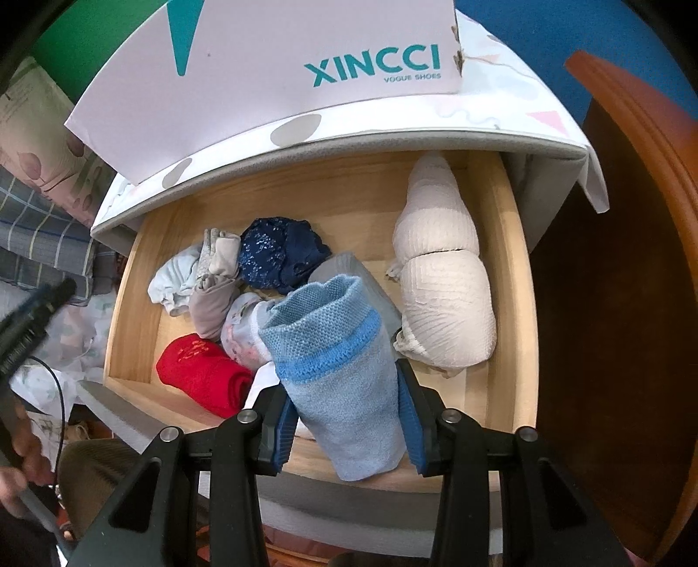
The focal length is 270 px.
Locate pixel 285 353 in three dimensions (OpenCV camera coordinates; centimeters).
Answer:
(-1.9, 1.8, 8.1)

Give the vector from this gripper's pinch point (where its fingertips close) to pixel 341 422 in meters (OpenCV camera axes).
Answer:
(-0.003, 0.009, -0.040)

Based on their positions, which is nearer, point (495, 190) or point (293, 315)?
point (293, 315)

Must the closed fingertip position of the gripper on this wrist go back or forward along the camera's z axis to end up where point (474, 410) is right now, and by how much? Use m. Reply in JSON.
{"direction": "forward", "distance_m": 0.047}

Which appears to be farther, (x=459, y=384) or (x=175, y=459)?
(x=459, y=384)

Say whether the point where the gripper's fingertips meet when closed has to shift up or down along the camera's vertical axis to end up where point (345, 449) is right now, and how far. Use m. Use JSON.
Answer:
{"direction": "down", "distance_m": 0.026}

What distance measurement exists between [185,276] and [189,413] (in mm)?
149

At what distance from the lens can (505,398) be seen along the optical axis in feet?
0.437

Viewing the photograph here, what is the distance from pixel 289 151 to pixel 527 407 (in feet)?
0.607

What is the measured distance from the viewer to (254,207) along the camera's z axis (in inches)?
12.04

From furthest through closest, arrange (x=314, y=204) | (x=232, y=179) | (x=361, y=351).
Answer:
(x=314, y=204) > (x=232, y=179) > (x=361, y=351)

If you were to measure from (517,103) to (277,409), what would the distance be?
186 mm

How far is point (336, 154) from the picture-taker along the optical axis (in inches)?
4.79

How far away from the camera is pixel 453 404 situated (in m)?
0.183

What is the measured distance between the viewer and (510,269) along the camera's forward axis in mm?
138

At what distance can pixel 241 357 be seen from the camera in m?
0.208

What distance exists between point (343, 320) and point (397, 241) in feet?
0.362

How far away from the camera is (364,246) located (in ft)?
0.815

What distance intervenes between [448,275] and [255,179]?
0.268 meters

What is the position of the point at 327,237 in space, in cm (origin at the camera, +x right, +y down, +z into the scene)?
(-1.9, -5.8, 26.2)

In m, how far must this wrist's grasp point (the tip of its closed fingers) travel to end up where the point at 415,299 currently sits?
0.060

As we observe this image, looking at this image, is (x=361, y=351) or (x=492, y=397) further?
(x=492, y=397)

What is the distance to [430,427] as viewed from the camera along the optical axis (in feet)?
0.233

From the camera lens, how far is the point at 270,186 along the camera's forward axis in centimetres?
30.7

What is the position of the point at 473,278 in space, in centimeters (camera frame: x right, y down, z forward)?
(7.4, -1.0, 14.7)

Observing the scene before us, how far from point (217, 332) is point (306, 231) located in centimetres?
12.5

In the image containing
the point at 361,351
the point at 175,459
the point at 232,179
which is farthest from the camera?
the point at 232,179
